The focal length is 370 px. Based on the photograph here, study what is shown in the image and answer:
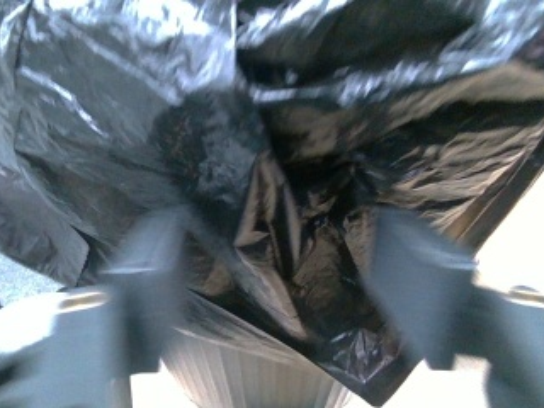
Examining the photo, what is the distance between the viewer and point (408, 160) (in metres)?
0.083

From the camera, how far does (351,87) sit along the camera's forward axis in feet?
0.238

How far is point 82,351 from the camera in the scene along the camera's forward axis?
0.049m

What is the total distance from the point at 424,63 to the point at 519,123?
0.028 meters

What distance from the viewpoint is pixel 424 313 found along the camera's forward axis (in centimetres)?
7.1

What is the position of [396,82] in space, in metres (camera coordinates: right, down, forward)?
(0.024, -0.023, 0.072)

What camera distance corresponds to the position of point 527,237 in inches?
16.34

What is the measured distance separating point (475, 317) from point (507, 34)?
0.168ft

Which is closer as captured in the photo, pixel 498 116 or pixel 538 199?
pixel 498 116

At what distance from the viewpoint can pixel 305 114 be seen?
0.074 metres

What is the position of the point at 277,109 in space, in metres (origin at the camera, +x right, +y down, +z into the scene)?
(0.001, -0.018, 0.073)

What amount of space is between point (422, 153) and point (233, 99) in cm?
4.3

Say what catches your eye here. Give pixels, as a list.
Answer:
- draped bag (225,169)

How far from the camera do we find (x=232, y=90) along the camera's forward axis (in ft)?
0.221

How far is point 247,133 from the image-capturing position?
71mm

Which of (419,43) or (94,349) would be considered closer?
(94,349)
